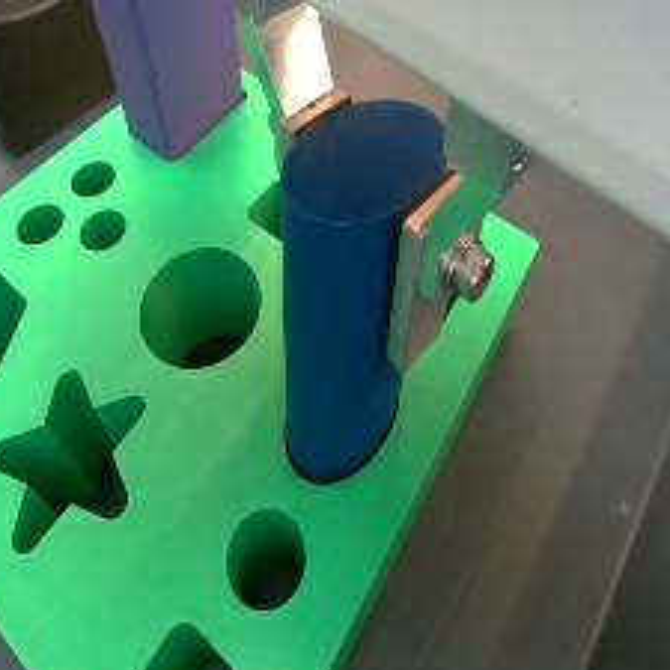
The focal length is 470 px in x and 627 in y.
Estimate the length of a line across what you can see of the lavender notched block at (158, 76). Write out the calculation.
Real size ≈ 6.4 cm
Edge pixels: (116, 80), (237, 69)
Size in pixels = √((237 - 116)² + (80 - 69)²) = 121 px
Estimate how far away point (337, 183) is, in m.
0.118
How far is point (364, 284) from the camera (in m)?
0.127
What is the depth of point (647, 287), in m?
0.282
